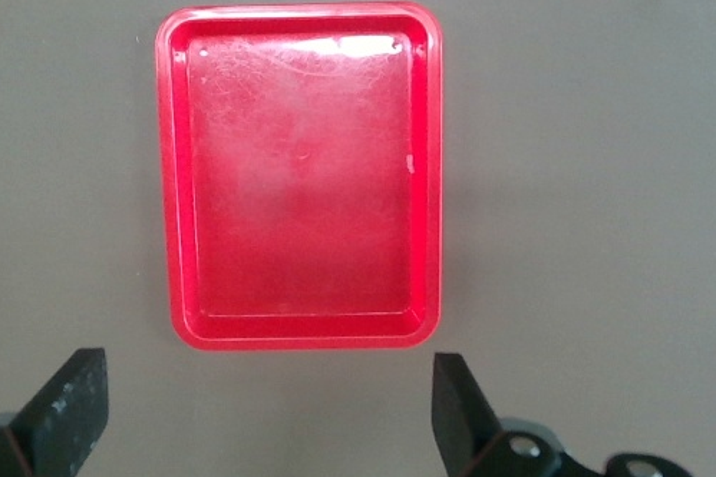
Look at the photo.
Input: is the plain red tray near (x=300, y=111) thinner than 0.1 m across
(A) No
(B) Yes
Output: A
Input: If I'm looking through this camera, how far away is the plain red tray near (x=300, y=111)?
(A) 0.364 m
(B) 0.829 m
(C) 0.549 m
Output: C
